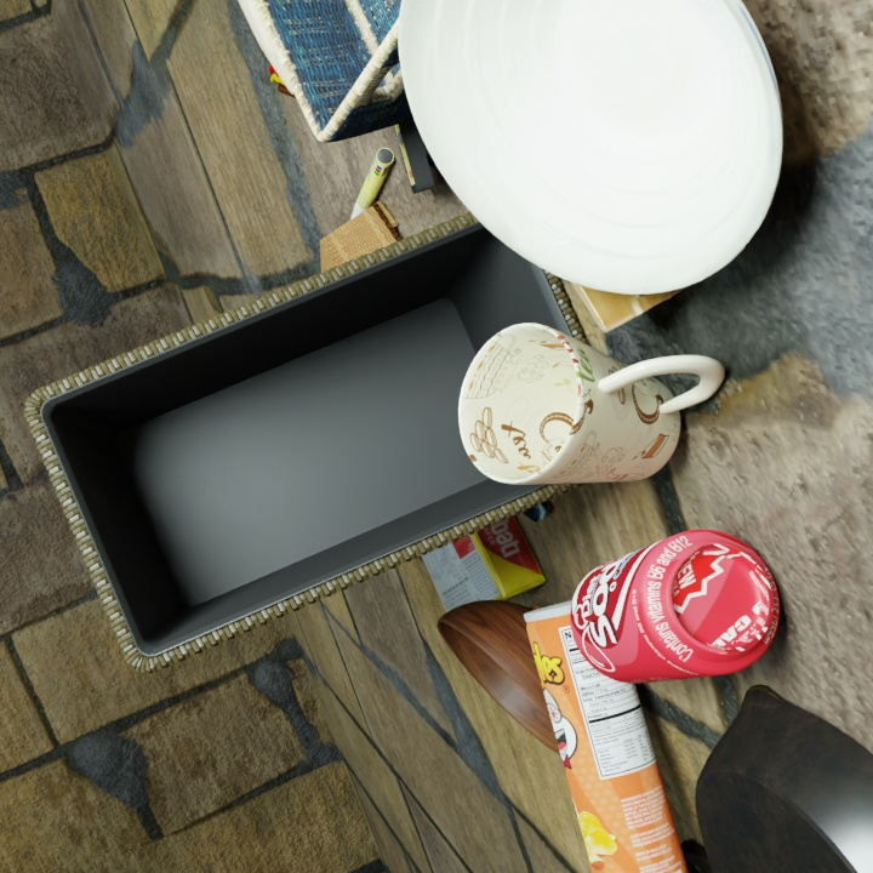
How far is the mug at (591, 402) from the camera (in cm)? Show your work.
Endpoints: (459, 390), (680, 434)
Actual size ≈ 11.5 cm
Size in the image = √((680 − 459)² + (434 − 390)²) = 225 px
Focal length ≈ 1110 px
Distance = focal length × actual size / size in the image = 1110 × 11.5 / 225 = 56.7 cm
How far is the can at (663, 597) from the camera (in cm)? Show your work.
Endpoints: (570, 607), (780, 607)
Actual size ≈ 11.7 cm
Size in the image = 780 − 570 = 210 px
Distance = focal length × actual size / size in the image = 1110 × 11.7 / 210 = 61.8 cm
